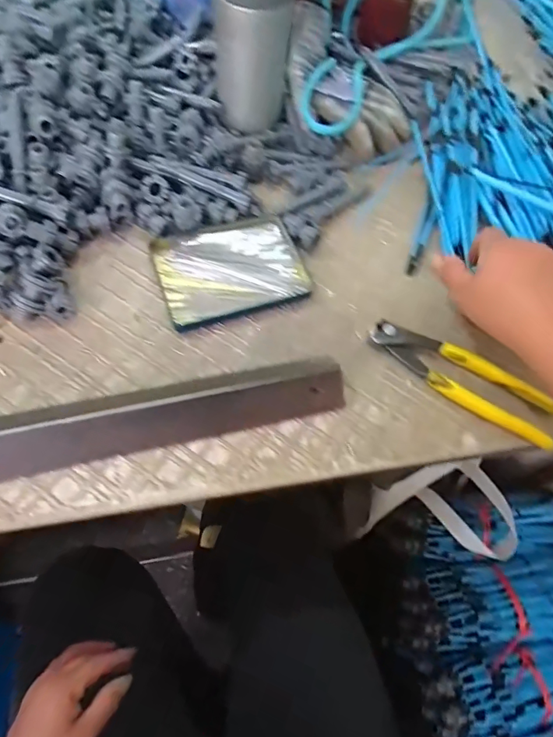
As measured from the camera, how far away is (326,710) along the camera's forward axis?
363 millimetres

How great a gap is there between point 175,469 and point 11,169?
0.295 metres

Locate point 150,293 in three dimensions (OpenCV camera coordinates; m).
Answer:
(-0.109, -0.065, 0.385)

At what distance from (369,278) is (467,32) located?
444 millimetres

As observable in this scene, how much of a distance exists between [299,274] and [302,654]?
33.2 cm

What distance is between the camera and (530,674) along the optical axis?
0.618m

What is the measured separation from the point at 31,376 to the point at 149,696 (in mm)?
492

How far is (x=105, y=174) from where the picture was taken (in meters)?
0.394

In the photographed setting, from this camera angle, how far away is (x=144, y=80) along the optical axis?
1.449 ft

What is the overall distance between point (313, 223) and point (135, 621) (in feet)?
1.859

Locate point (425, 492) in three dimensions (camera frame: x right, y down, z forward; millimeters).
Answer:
(222, 186, 669)

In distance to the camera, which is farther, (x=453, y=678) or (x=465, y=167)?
(x=453, y=678)

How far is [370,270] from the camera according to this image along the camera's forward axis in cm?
42.6

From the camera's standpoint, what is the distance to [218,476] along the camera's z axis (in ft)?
1.064

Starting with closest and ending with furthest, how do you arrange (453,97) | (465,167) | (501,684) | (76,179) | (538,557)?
(76,179) → (465,167) → (453,97) → (501,684) → (538,557)

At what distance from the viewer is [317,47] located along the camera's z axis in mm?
481

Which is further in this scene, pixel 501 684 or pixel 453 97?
pixel 501 684

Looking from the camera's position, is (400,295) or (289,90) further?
(289,90)

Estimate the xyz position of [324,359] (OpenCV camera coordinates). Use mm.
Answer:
(40, -8, 374)

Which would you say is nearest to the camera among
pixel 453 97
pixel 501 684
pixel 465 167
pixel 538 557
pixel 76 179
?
pixel 76 179

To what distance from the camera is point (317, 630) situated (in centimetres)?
39.3

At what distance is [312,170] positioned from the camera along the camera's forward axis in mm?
449

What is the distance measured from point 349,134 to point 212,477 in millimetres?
378
